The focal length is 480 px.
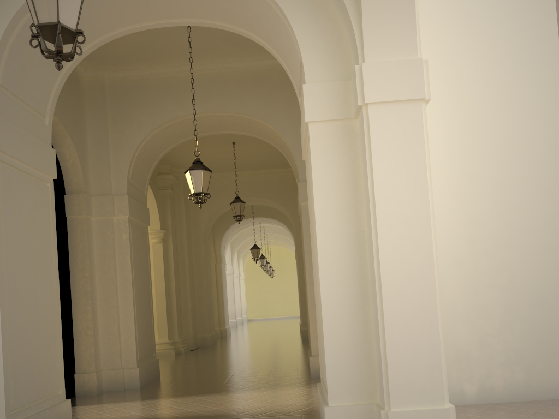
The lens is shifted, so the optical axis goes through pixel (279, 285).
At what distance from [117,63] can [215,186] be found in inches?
351

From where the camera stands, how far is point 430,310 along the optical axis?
4.85 m

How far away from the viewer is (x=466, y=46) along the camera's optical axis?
6720mm

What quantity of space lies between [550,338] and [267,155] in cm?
1186

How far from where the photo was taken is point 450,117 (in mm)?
6696

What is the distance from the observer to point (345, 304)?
5.27 meters

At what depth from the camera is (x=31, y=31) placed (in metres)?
3.12

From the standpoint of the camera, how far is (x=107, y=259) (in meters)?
9.81

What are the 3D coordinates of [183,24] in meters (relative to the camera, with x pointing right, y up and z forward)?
(-1.37, 3.72, 6.79)

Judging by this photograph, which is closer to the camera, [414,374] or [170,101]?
[414,374]

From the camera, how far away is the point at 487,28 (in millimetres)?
6716

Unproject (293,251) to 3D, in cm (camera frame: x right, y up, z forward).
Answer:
(120, 281, 3960)

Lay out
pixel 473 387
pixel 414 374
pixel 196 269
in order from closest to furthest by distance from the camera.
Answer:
pixel 414 374 → pixel 473 387 → pixel 196 269

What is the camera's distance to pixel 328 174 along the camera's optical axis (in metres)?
5.32

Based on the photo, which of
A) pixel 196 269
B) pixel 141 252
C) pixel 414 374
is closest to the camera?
pixel 414 374

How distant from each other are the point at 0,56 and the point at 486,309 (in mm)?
6871

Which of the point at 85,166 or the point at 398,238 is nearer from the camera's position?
the point at 398,238

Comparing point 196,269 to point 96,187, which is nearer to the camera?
point 96,187

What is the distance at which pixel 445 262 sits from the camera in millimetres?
6645

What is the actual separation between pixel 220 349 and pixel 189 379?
6.23 meters

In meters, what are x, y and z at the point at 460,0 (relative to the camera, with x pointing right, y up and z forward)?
(2.55, 4.03, 6.74)

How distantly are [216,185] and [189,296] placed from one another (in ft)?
14.7

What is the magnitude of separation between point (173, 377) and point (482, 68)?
338 inches
